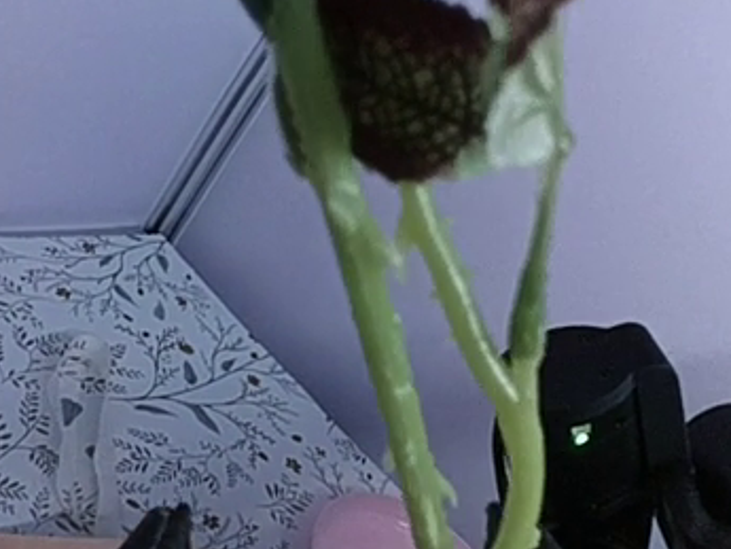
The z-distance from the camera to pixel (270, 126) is 793 mm.
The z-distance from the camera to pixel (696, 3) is 587 mm.
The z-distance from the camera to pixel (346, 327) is 760 mm.
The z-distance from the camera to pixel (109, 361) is 577 mm.
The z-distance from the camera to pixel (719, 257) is 603 mm.
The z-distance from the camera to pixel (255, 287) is 807 mm.
